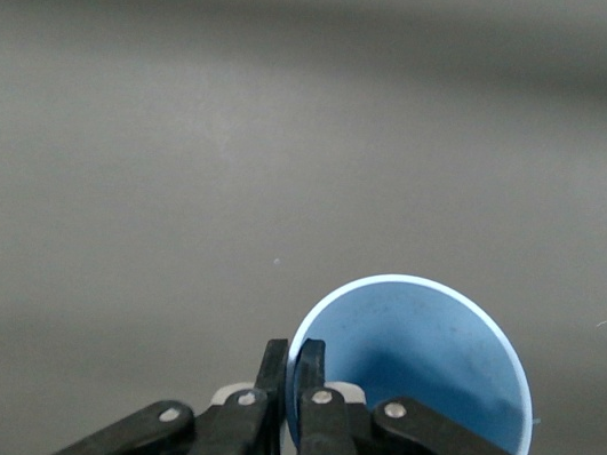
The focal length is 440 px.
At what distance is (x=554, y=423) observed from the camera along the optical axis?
582 mm

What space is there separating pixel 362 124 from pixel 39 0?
1.708ft

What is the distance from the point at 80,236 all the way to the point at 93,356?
17.8 cm

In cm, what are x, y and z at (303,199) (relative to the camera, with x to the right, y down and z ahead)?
(0.1, -3.9, 62.3)

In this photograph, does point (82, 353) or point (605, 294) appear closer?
point (605, 294)

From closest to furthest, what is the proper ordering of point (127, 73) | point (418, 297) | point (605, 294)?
point (418, 297) < point (605, 294) < point (127, 73)

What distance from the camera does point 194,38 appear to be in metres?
0.640

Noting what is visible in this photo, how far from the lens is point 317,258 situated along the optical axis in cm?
62.1

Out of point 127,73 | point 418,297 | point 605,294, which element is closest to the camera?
point 418,297

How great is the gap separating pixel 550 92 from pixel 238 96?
16.93 inches

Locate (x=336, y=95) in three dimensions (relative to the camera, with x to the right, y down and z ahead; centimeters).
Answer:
(4.7, -18.5, 61.4)

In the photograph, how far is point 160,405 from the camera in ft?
0.388

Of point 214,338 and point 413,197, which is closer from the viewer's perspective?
point 413,197

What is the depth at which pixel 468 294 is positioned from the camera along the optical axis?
596mm

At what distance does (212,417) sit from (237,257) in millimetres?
520

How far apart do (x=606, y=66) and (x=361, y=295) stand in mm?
602

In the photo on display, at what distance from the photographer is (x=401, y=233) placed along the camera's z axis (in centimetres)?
60.5

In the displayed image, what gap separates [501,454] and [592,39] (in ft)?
2.160

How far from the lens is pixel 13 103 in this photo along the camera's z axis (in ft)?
2.226

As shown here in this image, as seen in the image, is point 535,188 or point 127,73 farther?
point 127,73

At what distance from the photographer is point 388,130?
1.986ft

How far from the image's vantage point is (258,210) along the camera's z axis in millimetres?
631

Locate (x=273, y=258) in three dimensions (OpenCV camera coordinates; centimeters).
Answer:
(-4.1, 4.4, 63.0)
